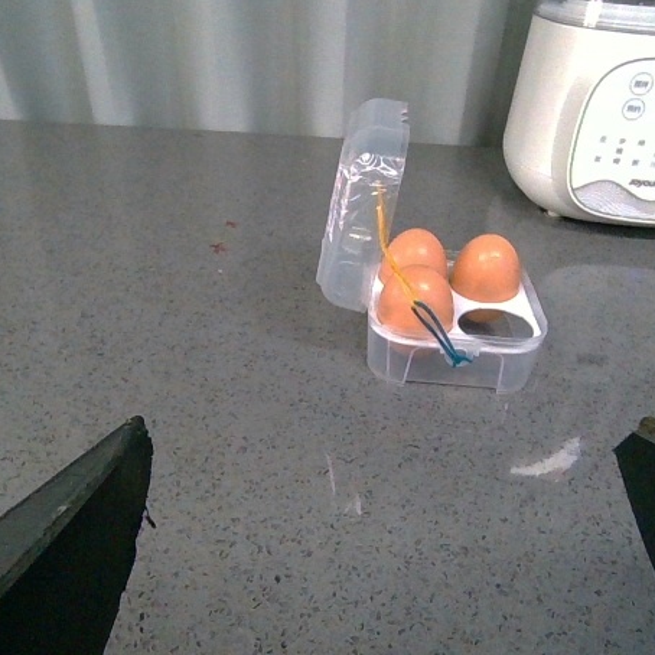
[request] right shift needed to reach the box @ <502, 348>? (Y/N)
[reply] Y
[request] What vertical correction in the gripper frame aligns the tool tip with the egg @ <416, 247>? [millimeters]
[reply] down: 65 millimeters
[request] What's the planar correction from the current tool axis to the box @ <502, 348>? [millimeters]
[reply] right: 80 millimeters; down: 96 millimeters
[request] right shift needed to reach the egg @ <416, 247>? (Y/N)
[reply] Y
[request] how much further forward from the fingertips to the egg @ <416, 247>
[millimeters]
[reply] 239 millimeters
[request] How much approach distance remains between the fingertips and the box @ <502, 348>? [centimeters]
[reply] 17.6 centimeters
